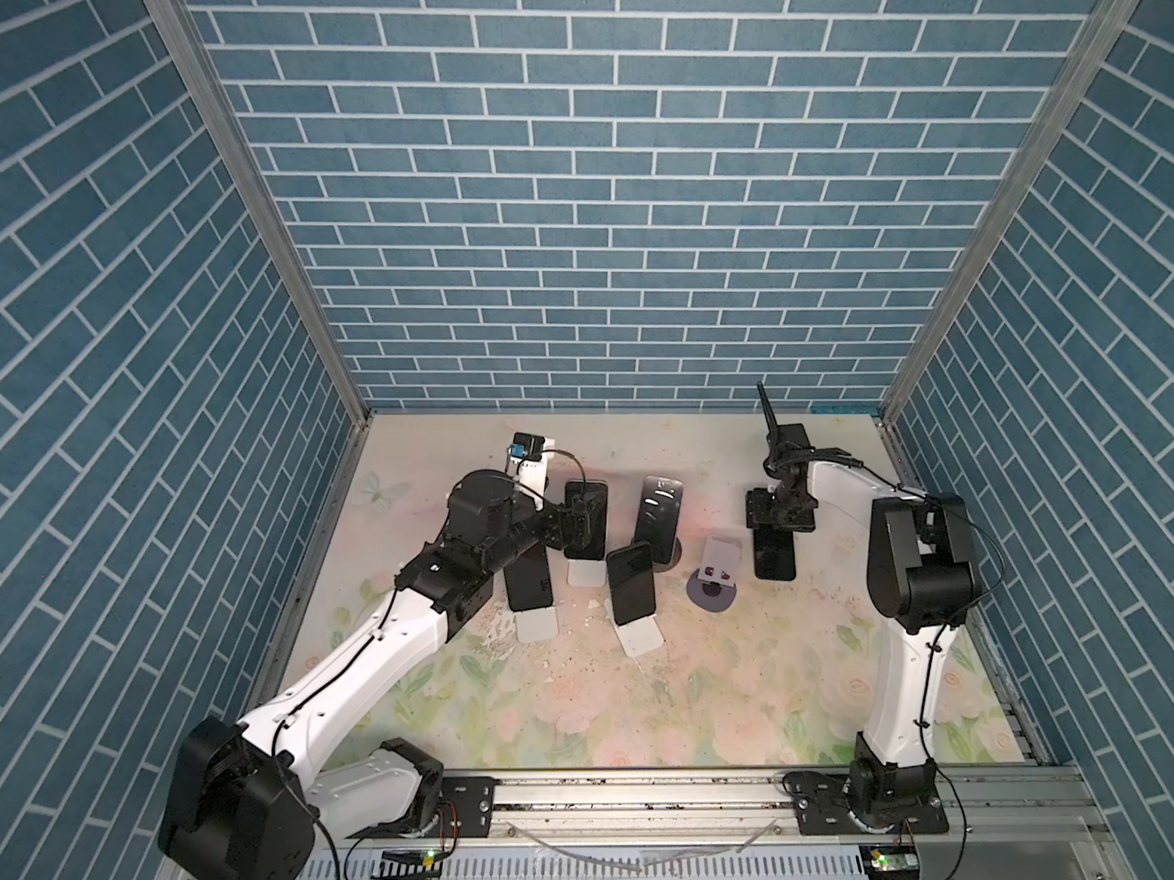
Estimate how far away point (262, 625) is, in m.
0.92
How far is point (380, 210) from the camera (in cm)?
92.9
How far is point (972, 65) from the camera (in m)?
0.78
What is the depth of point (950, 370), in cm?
108.2
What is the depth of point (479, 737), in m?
0.81
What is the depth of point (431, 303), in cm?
107.0
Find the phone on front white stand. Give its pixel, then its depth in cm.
(633, 596), 90.1 cm
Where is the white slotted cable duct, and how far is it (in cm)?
(765, 860), 72.0 cm
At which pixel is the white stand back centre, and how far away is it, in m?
(589, 573), 0.980 m
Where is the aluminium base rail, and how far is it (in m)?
(719, 838), 0.736 m
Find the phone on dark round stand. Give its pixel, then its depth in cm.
(660, 514), 95.3 cm
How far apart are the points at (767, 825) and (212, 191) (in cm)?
119.7
